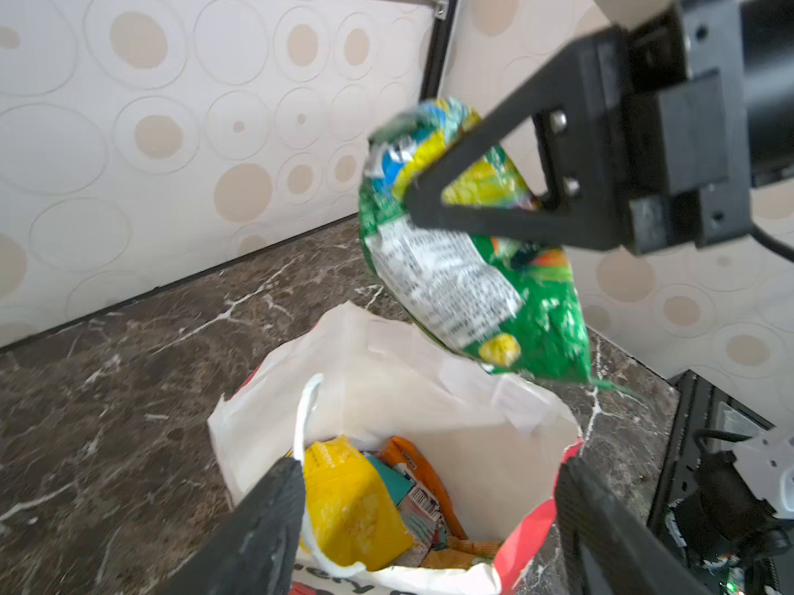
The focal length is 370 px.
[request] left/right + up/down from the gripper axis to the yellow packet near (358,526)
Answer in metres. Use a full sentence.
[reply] It's 0.059 metres left and 0.246 metres down in the gripper's frame.
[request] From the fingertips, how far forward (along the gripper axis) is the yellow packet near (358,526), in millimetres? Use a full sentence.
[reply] Along the tool axis, the yellow packet near (358,526) sits beyond the tool tip by 133 millimetres.
